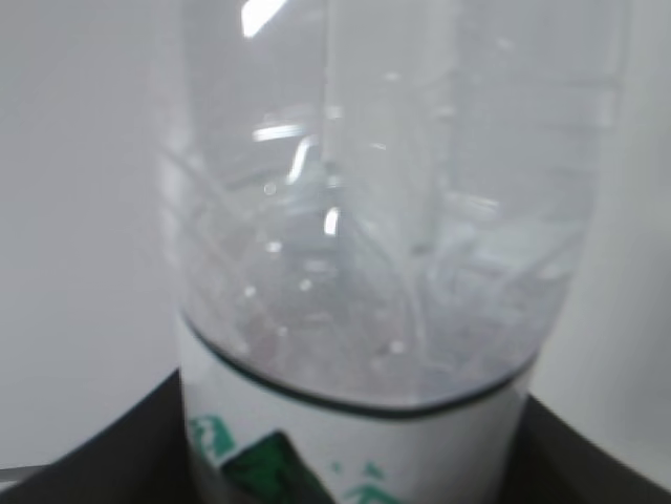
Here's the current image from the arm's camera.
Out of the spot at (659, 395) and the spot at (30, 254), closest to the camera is the spot at (659, 395).
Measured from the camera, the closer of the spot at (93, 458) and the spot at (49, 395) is the spot at (93, 458).
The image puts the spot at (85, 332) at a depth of 33.7 cm.
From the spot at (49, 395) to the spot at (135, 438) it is 31.7 cm.
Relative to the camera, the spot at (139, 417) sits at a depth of 8.6 cm.
